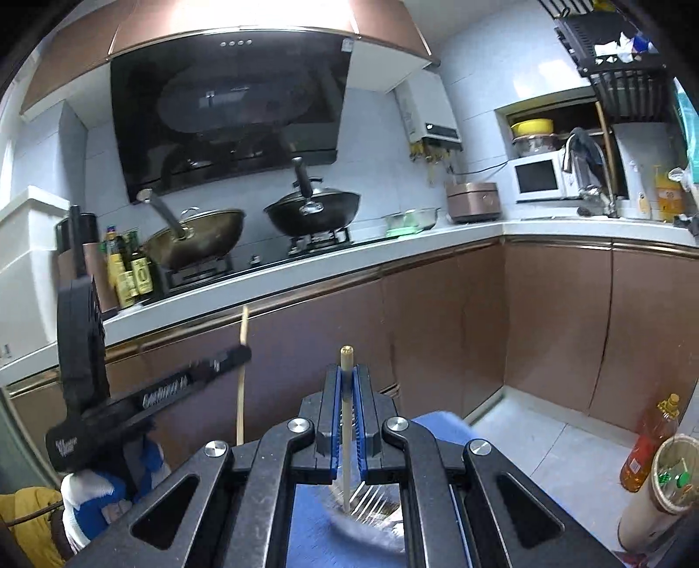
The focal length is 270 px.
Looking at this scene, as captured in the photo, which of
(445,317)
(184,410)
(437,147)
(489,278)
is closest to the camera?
(184,410)

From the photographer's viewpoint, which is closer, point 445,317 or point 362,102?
point 445,317

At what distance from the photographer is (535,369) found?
87.5cm

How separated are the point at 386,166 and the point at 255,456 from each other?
1.42 m

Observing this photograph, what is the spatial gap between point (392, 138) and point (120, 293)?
4.590 feet

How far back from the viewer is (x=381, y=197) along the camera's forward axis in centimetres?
125.4

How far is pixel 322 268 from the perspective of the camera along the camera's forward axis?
1.828 ft

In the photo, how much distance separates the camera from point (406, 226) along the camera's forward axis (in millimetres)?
1062

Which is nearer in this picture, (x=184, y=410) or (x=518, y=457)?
(x=184, y=410)

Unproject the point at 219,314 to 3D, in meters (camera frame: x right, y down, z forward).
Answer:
(-0.243, 0.020, 0.477)

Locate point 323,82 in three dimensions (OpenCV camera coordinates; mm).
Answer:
(-82, -812, 730)

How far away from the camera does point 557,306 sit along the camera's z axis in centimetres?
73.7

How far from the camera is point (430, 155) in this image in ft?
4.26

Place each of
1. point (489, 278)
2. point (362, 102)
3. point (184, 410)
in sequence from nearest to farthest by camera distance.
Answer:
point (184, 410) < point (489, 278) < point (362, 102)

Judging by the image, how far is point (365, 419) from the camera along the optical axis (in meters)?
0.08

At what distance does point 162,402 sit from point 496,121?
1.76 meters

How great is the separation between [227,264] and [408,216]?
0.73m

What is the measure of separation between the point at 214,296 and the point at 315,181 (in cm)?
56.1

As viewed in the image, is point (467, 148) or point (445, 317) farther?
point (467, 148)

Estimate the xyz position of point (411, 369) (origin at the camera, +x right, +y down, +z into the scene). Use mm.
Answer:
(186, 185, 731)

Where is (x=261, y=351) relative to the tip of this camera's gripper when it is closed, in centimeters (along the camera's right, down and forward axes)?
(-17.5, 6.0, 39.8)

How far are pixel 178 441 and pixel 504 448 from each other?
107.5 cm

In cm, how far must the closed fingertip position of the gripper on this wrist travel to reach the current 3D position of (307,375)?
47.9

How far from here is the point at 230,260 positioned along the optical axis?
75.8cm

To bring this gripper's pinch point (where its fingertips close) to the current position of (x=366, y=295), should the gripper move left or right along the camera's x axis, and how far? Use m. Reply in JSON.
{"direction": "right", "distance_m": 0.048}

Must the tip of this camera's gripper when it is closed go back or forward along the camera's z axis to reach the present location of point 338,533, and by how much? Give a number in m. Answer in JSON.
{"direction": "forward", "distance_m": 0.149}

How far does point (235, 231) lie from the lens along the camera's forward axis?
0.68 m
